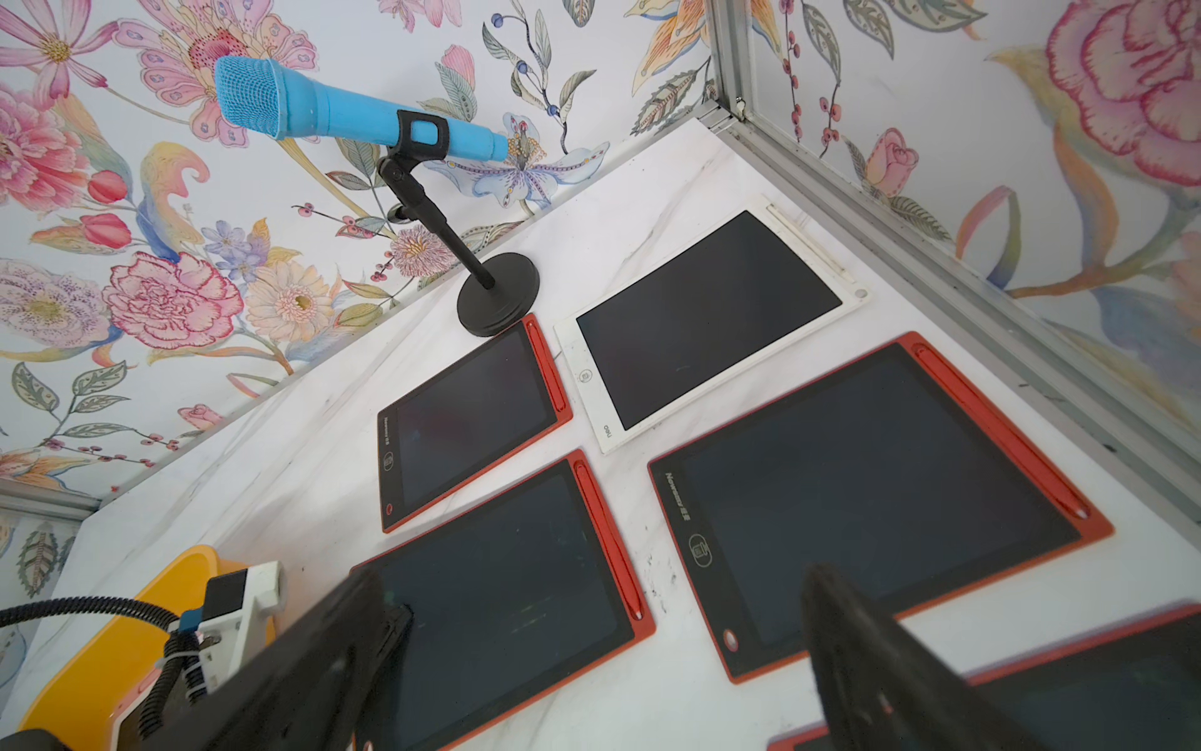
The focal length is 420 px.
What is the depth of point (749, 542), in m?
0.29
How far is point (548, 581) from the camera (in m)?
0.33
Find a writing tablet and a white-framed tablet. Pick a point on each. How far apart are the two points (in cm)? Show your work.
Writing tablet: pixel (519, 587), depth ~ 34.1 cm
White-framed tablet: pixel (748, 288), depth ~ 39.1 cm
Offset across the image ~ 31.2 cm
Depth offset = 39.1 - 34.1 = 5.0 cm
Total distance = sqrt(offset across the image**2 + depth offset**2) = sqrt(31.2**2 + 5.0**2) = 31.6 cm
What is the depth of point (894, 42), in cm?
33.9
